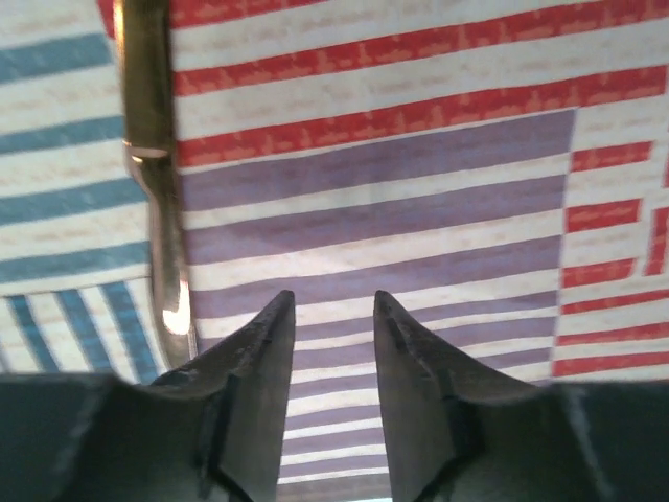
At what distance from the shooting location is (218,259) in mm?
177

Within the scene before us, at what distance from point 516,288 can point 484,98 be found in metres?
0.084

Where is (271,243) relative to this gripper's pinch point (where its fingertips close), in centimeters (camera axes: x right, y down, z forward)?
(-2.6, -2.0, 2.5)

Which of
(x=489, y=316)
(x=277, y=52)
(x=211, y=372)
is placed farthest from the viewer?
(x=489, y=316)

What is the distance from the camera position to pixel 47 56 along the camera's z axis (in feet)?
0.479

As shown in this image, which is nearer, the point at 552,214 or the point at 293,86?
the point at 293,86

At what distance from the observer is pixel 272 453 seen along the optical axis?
97 mm

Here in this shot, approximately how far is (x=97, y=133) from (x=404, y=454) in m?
0.155

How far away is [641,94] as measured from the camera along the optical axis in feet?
0.501

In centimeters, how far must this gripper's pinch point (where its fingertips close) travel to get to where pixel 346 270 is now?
3.1

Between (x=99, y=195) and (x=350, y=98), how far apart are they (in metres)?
0.108

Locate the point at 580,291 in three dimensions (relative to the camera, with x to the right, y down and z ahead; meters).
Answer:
(0.110, 0.018, 0.184)

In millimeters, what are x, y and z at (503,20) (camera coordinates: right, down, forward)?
(59, -81, 143)

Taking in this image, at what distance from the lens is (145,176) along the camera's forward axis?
16.2 centimetres

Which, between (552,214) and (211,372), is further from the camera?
(552,214)

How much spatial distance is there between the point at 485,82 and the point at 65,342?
0.217 metres

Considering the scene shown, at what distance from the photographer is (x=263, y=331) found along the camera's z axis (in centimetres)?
10.2

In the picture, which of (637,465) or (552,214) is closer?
(637,465)

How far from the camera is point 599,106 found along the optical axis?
0.154 m

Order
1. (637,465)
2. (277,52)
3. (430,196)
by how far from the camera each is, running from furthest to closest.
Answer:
(430,196) → (277,52) → (637,465)

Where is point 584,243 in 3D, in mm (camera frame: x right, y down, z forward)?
(107, -3, 175)

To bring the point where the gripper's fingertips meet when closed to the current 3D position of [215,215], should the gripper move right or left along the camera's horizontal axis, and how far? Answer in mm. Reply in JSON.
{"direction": "left", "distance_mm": 49}

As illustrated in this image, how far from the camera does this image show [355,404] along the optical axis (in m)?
0.208

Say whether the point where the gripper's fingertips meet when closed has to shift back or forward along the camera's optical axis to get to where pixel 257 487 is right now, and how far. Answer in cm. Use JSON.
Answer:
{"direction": "back", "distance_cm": 6.7}

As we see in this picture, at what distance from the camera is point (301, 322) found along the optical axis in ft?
0.622

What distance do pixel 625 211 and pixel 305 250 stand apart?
136 mm

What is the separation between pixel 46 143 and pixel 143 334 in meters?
0.090
